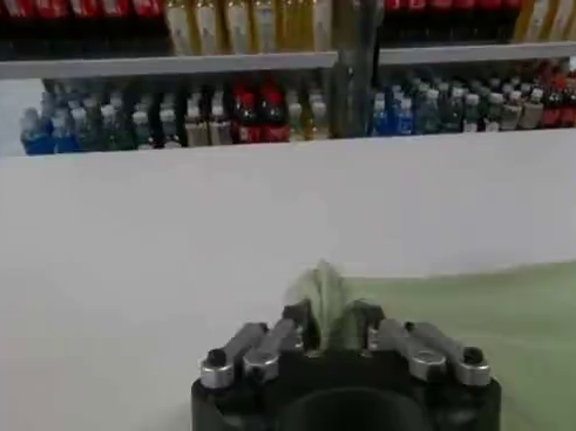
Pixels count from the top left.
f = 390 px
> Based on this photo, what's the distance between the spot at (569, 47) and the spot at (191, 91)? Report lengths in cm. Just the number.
113.7
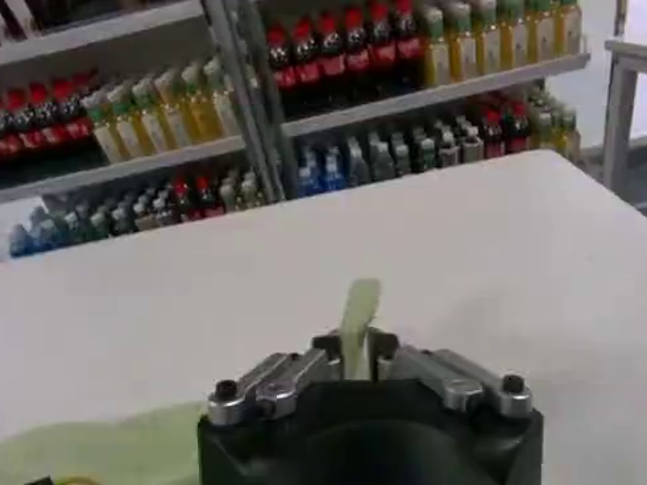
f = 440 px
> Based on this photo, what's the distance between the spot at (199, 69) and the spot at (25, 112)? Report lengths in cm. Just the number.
51.2
